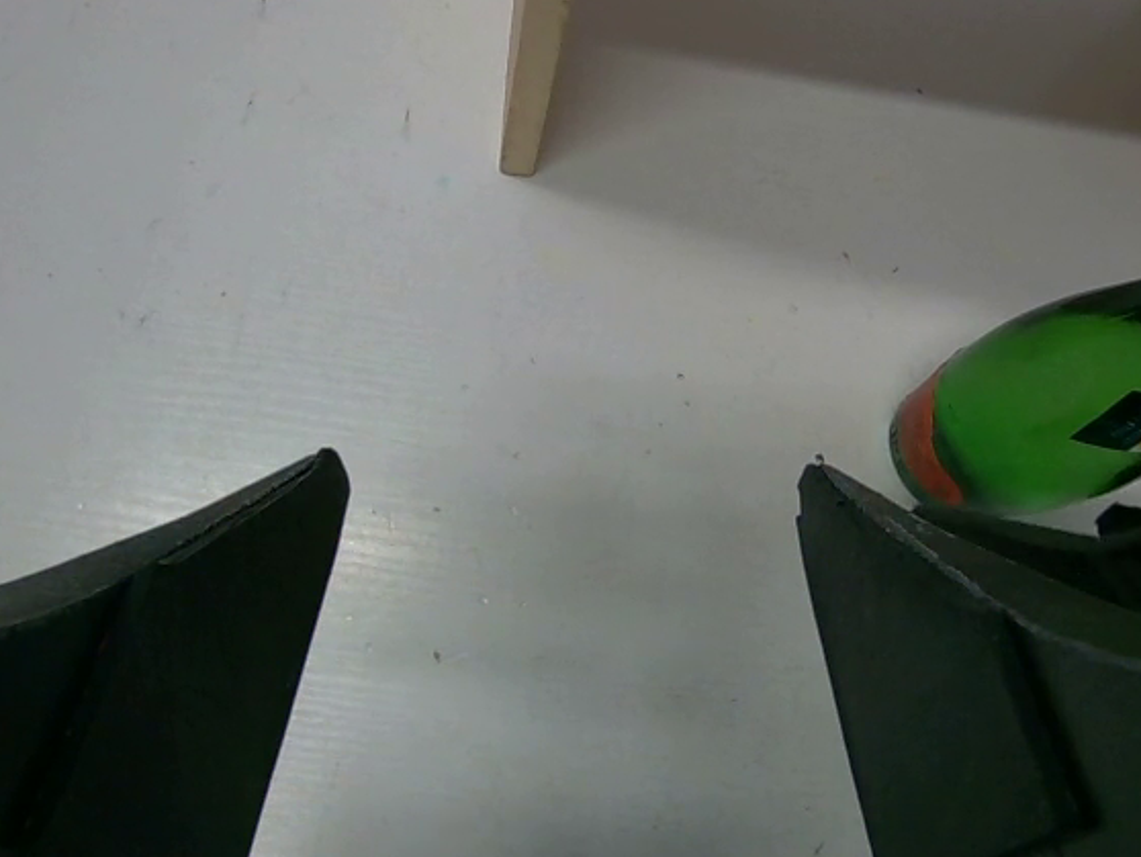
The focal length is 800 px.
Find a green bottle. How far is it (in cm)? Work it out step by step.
Position in the image: (1097, 387)
Edge pixels: (1058, 301), (1112, 488)
Apparent span = √((1112 − 1058)² + (488 − 301)²) = 195 px
True span ≈ 6.3 cm
Depth = focal length × true span ÷ apparent span = 800 × 6.3 ÷ 195 = 25.8 cm
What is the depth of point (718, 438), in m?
0.324
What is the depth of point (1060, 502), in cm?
27.7
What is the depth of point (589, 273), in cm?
33.8
